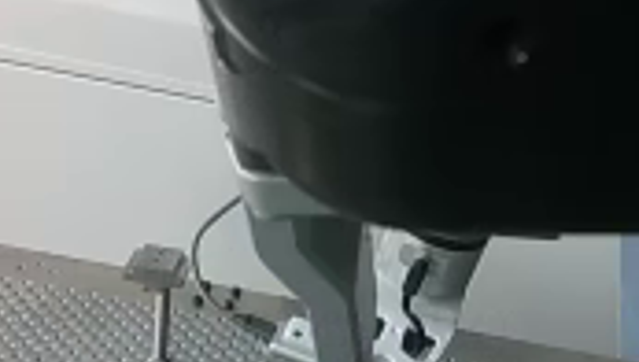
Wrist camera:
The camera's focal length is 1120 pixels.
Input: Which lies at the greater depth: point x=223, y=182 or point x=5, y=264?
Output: point x=223, y=182
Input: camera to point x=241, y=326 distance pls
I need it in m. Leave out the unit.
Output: 1.07
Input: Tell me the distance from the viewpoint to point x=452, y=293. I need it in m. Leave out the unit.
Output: 0.69
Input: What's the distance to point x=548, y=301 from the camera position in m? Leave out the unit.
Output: 1.56
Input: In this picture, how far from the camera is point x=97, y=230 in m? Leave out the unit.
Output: 1.65
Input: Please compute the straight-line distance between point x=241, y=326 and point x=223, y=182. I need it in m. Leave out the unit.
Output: 0.54
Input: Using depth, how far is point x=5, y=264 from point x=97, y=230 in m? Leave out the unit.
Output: 0.52
